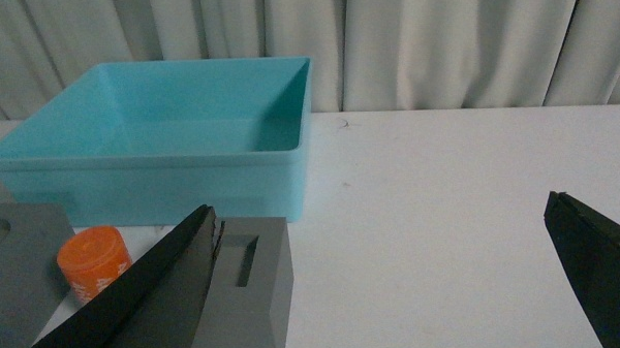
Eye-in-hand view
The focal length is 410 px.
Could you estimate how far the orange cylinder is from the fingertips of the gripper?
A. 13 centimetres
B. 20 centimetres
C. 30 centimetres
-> C
